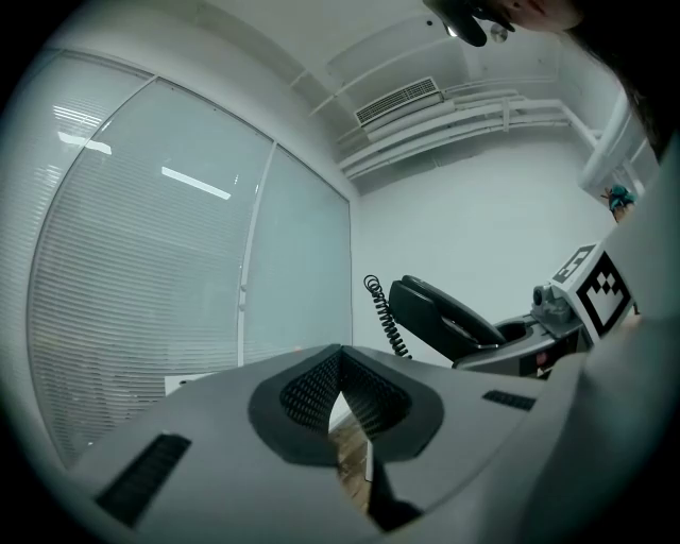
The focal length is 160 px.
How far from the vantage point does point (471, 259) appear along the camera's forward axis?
115.7 cm

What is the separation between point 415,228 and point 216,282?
1648 mm

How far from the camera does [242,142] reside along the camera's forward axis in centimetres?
80.4

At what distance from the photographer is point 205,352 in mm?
553

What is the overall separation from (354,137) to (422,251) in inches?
70.57

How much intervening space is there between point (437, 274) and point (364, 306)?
2.376 feet

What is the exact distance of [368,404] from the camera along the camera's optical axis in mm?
71

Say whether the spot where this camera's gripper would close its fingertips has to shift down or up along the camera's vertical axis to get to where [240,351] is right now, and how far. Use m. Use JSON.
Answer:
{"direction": "down", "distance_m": 0.350}

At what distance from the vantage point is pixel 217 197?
0.682 m

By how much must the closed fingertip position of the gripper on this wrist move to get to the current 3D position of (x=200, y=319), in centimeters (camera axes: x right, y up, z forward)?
(-63.7, -16.8, 45.9)

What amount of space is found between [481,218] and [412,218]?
0.675 metres

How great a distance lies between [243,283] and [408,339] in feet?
4.263

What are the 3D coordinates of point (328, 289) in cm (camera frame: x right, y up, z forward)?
(-9.4, -15.9, 129.4)

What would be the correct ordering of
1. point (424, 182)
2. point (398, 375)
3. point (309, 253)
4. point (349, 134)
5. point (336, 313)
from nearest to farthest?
point (398, 375) → point (309, 253) → point (336, 313) → point (424, 182) → point (349, 134)

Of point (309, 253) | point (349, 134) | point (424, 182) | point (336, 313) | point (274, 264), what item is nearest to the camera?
point (274, 264)

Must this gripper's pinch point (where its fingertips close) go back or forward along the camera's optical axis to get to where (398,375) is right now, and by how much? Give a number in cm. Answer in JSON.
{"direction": "back", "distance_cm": 4.6}

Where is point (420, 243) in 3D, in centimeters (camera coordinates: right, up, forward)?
(76.2, 25.1, 142.8)

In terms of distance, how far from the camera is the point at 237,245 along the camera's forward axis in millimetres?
767

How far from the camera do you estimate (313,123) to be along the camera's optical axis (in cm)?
148.4

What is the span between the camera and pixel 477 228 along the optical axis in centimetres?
117.1

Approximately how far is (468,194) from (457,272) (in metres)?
0.827

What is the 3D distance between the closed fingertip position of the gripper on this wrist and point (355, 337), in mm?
1477

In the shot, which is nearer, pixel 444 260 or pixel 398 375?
pixel 398 375

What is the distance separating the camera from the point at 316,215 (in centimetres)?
132.1

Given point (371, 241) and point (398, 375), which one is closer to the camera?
point (398, 375)

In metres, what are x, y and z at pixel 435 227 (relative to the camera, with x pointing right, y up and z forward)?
(0.910, 0.406, 1.386)
